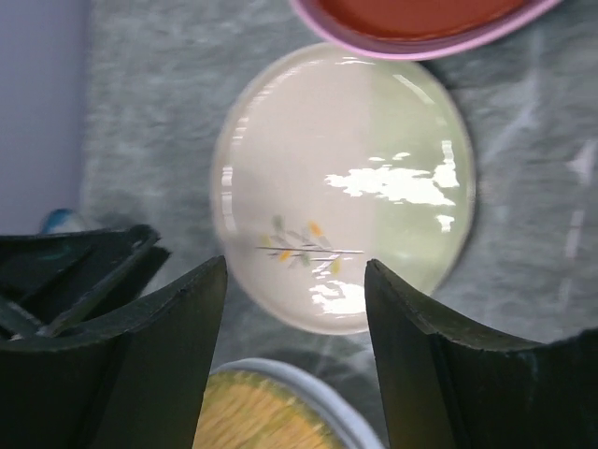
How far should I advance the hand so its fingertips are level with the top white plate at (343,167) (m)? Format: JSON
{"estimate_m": 0.125}
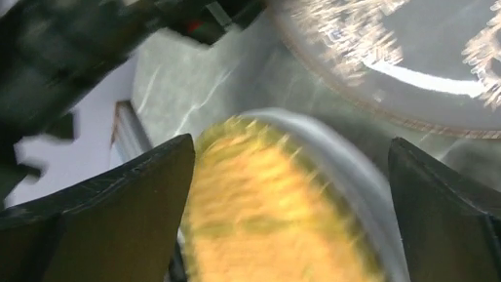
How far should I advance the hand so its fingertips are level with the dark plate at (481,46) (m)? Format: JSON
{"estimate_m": 0.026}
